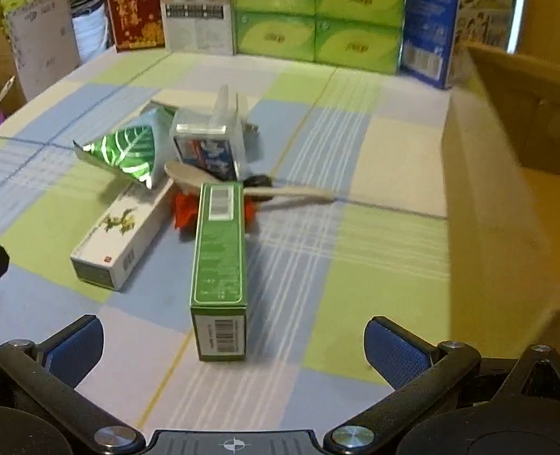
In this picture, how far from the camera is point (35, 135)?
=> Approximately 44.9 centimeters.
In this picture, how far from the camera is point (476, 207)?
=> Approximately 25.0 centimeters.
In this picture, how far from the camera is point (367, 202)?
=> Approximately 36.4 centimeters.
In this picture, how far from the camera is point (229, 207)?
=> Approximately 27.0 centimeters.
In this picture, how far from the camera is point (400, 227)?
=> Approximately 34.0 centimeters.
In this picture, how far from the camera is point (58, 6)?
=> Approximately 110.1 centimeters.
